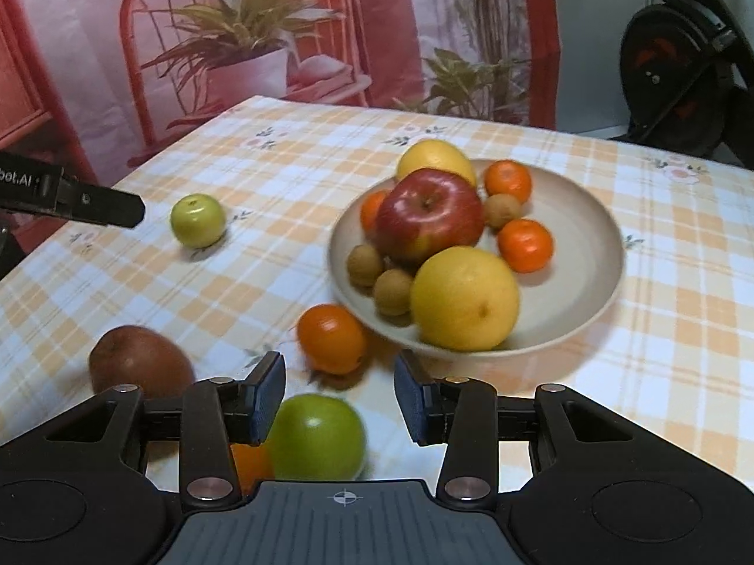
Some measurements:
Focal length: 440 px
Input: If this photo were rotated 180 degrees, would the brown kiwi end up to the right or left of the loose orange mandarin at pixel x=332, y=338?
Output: right
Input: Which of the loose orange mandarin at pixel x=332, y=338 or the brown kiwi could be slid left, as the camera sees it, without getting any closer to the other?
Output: the brown kiwi
